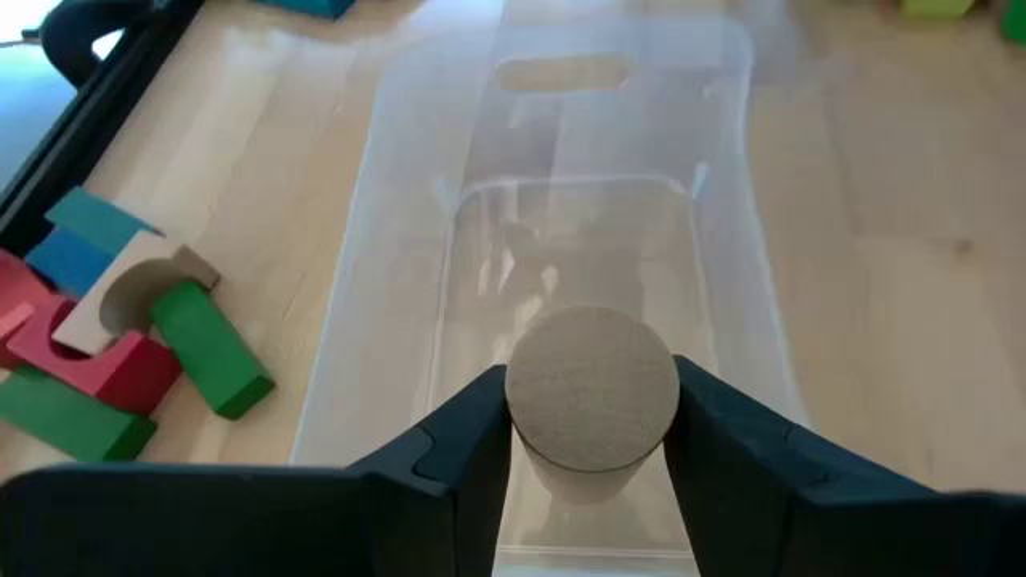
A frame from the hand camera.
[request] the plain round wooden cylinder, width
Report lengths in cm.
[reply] 2.8 centimetres.
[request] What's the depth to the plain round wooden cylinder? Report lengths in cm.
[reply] 8.5 centimetres.
